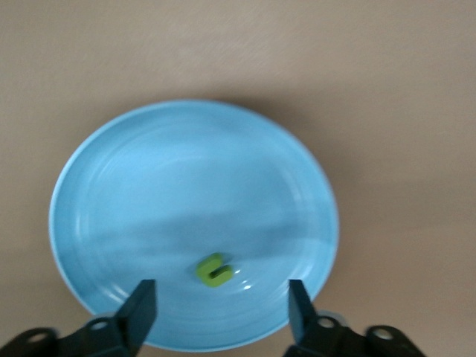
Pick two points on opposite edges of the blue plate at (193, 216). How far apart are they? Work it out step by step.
True size ≈ 19.5 cm
Edge pixels: (49, 226), (338, 226)
Apparent size = 338 - 49 = 289 px
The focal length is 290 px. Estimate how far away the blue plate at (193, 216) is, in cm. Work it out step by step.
Distance from the camera = focal length * true size / apparent size = 290 * 19.5 / 289 = 19.6 cm
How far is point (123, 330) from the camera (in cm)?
11.5
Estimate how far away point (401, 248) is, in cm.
24.4
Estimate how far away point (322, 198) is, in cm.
19.7
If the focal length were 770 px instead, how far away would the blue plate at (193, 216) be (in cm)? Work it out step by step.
Distance from the camera = focal length * true size / apparent size = 770 * 19.5 / 289 = 52.0 cm
